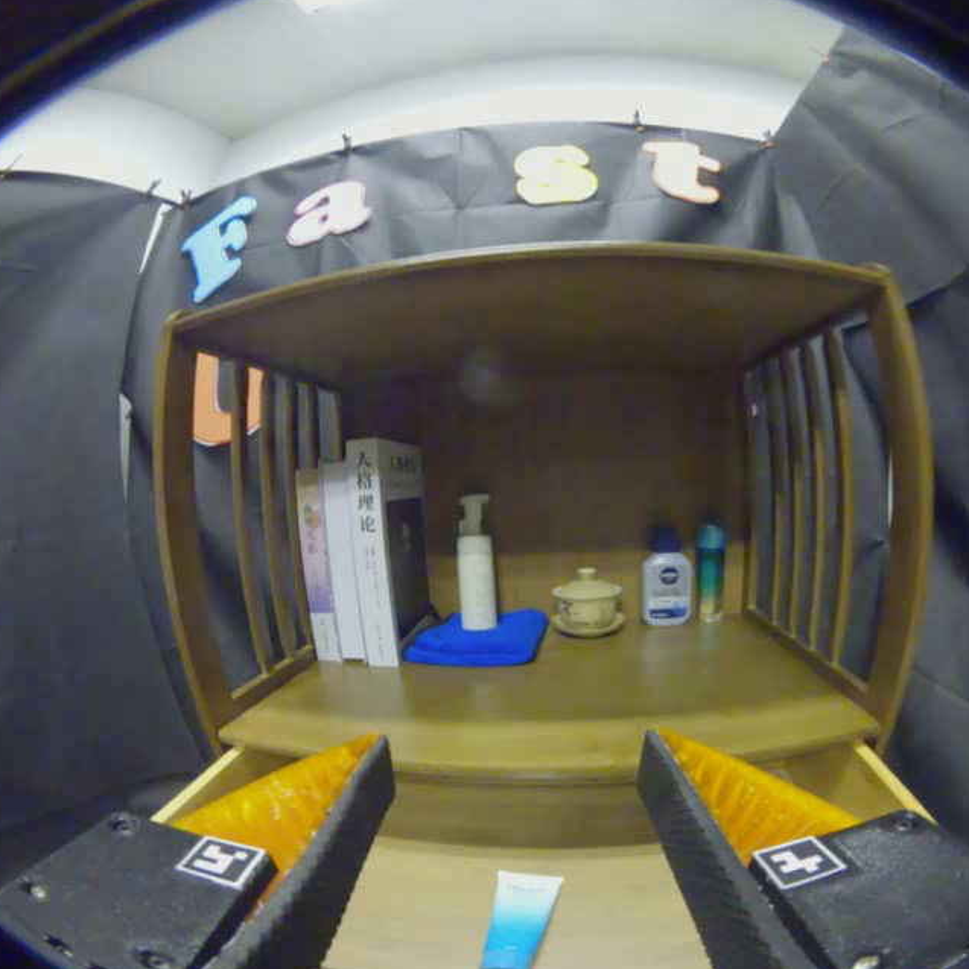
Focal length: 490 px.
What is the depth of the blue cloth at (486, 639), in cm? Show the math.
Actual span: about 15.0 cm
Endpoints: (409, 646), (542, 635)
Apparent span = sqrt((542 - 409)^2 + (646 - 635)^2) = 133 px
Depth = focal length * actual span / apparent span = 490 * 15.0 / 133 = 55.3 cm
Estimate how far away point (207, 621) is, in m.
0.338
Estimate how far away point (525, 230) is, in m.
0.868
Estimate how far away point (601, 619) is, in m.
0.568
